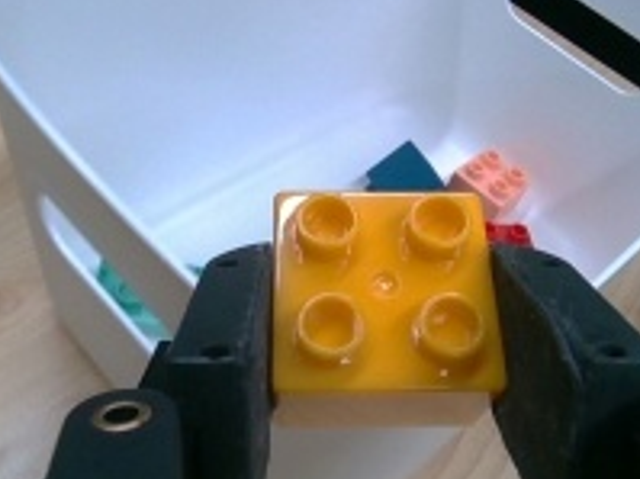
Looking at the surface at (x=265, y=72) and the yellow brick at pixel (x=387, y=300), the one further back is the surface at (x=265, y=72).
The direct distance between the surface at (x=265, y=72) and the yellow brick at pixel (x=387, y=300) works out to 248 mm.
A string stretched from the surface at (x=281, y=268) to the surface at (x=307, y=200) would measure 11 mm.
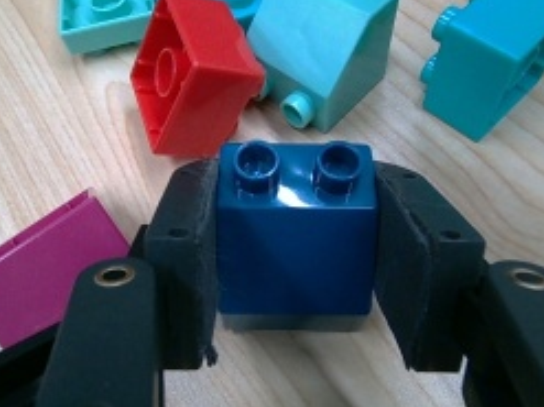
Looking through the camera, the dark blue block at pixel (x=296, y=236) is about 92 mm away.
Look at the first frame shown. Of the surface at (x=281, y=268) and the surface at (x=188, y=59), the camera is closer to the surface at (x=281, y=268).
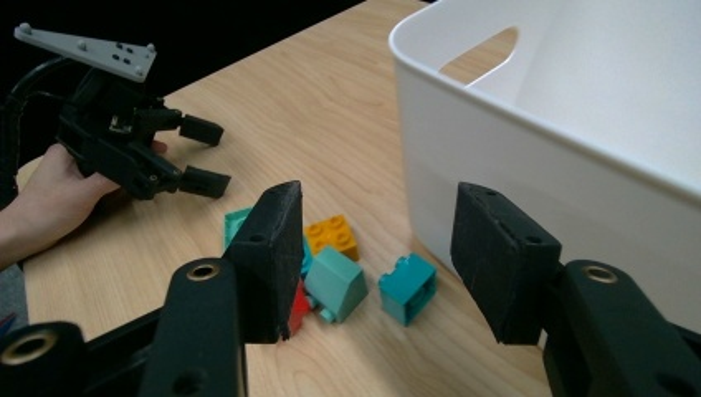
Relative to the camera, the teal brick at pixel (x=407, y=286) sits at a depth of 209 mm.
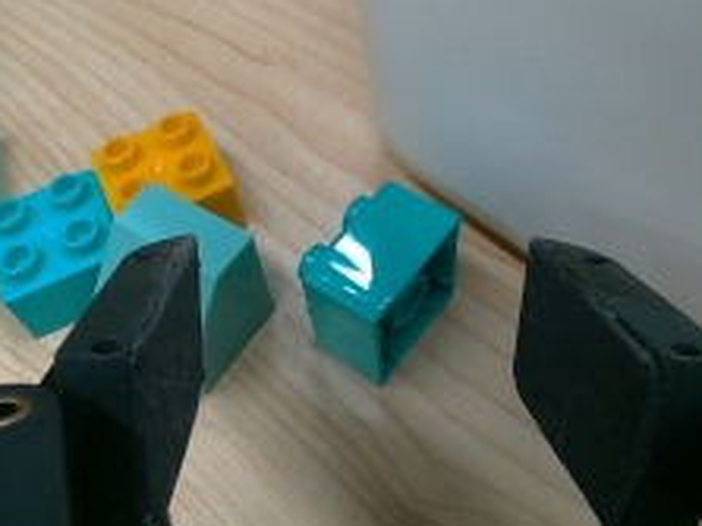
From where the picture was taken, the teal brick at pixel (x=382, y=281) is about 138 mm away.
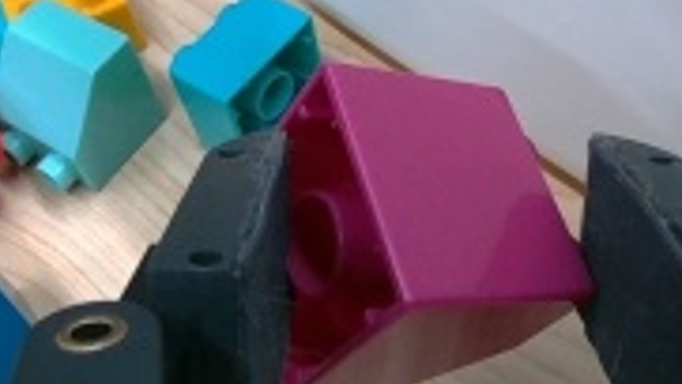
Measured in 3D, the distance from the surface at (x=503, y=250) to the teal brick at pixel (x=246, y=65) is 108 mm.
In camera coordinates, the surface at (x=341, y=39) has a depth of 231 mm.
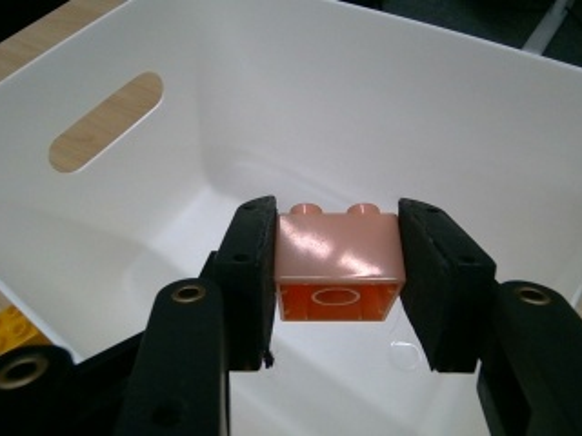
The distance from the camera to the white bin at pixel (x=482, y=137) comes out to 192 mm.
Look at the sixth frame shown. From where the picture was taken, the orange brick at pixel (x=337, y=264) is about 95 mm away.
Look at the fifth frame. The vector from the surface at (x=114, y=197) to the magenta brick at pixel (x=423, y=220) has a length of 137 mm.
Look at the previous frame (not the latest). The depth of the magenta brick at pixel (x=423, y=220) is 92 mm.
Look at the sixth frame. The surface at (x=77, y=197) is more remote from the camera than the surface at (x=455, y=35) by 68 mm.
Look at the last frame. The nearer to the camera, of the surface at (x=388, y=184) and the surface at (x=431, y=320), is the surface at (x=431, y=320).
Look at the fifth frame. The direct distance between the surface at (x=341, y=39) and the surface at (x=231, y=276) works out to 166 mm.
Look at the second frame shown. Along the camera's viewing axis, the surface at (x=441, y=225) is 76 mm out.
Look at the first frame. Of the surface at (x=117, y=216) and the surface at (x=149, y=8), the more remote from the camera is the surface at (x=149, y=8).
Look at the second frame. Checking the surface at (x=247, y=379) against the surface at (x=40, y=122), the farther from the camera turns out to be the surface at (x=40, y=122).
